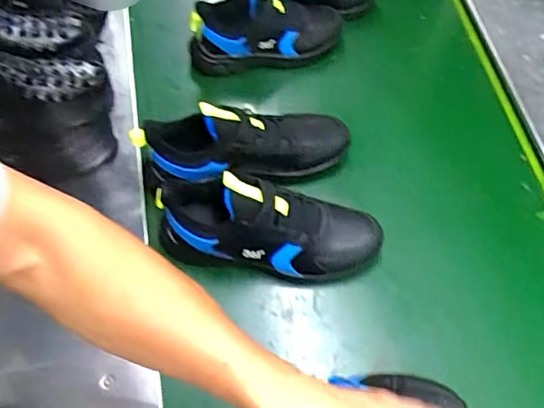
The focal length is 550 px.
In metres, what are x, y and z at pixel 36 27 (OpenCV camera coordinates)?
(-0.285, -0.214, 0.667)

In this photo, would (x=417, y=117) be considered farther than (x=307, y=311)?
Yes

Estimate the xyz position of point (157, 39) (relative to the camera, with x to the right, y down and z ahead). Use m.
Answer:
(-0.192, -0.276, 0.922)

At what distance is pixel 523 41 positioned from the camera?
894 mm

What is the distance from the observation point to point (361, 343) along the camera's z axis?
27.57 inches

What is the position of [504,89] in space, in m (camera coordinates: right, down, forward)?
(0.362, -0.179, 0.859)

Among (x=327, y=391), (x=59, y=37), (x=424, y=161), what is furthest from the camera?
(x=424, y=161)

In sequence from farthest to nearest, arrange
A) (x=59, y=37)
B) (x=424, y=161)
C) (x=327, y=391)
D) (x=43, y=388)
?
(x=424, y=161) > (x=43, y=388) > (x=59, y=37) > (x=327, y=391)

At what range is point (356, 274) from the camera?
72.7 centimetres

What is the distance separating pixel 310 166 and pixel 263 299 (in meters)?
0.195

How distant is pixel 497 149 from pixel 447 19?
294mm

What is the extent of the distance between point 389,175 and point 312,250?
203 millimetres

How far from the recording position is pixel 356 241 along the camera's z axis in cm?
70.2

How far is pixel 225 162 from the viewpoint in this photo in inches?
28.08

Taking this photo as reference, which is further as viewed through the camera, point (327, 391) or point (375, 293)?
point (375, 293)

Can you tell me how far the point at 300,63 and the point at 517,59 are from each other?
1.122 feet

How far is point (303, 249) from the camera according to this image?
69.2 cm

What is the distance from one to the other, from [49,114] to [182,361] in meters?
0.379

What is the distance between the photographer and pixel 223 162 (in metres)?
0.713

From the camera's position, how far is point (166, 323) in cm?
38.4

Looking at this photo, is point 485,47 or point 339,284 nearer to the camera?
point 339,284

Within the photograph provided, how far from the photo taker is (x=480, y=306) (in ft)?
2.479

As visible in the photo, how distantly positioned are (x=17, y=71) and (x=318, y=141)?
1.269 ft
